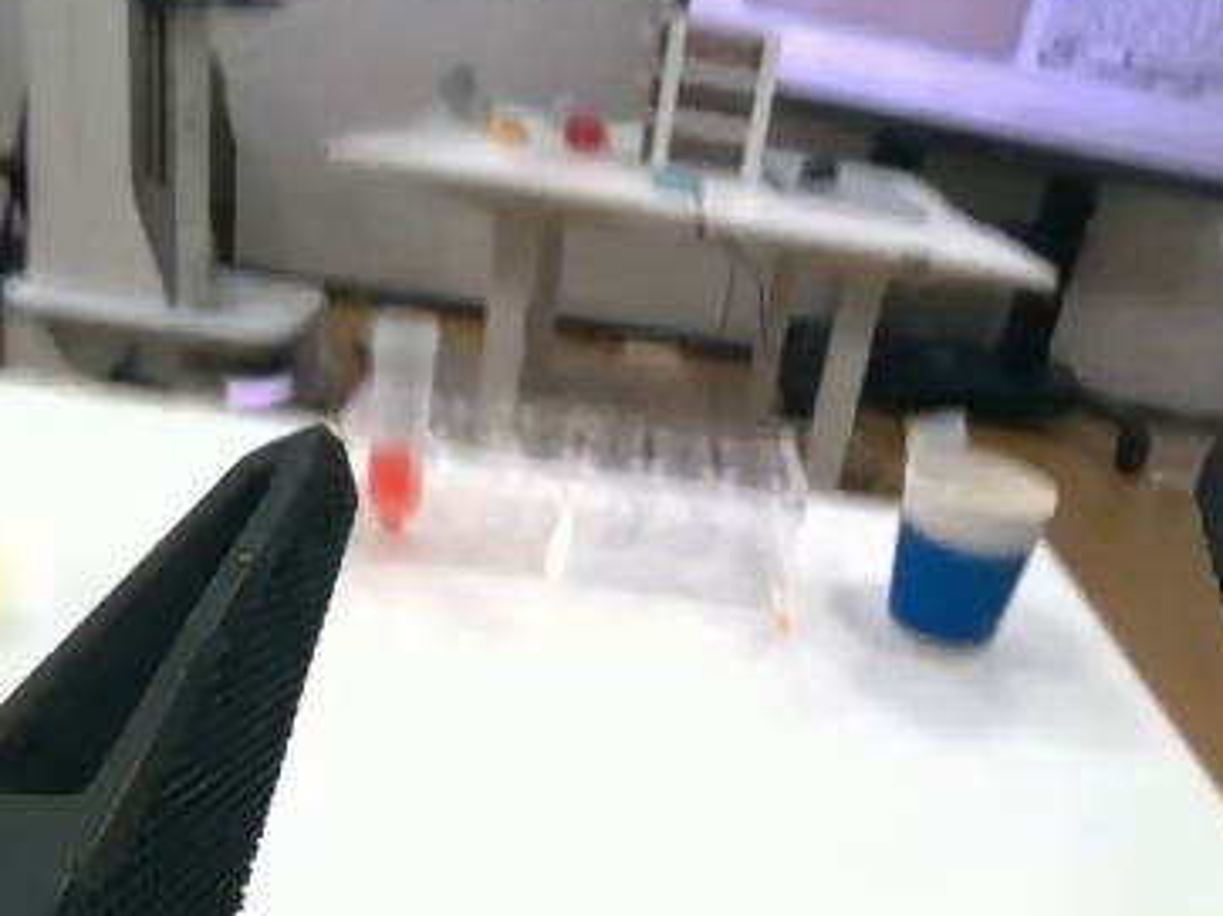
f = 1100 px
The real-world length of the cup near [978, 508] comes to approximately 10.7 centimeters.
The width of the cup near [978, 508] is 6.6 centimeters.
